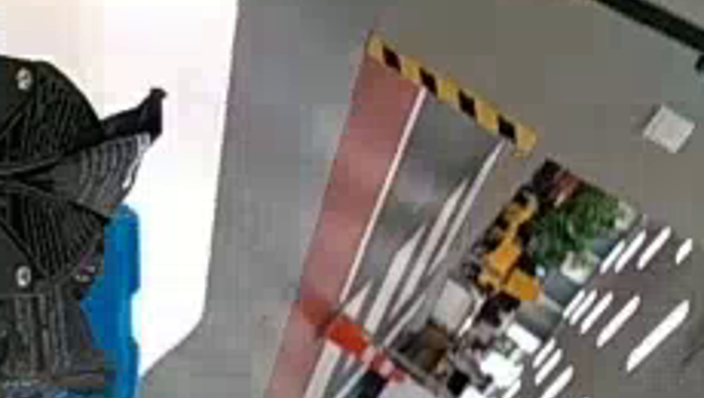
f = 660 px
distance camera to point (506,93): 2.6 metres
Euclidean distance point (506,93) to point (460,194): 4.3 metres
estimated 3D distance, point (301,381) to point (267,26): 4.3 metres
depth to point (347,65): 2.8 metres
range to point (580,133): 2.5 metres
sensor-to-point (460,194) distance: 6.8 metres
d_depth(point (301,381), point (249,32)): 3.8 metres
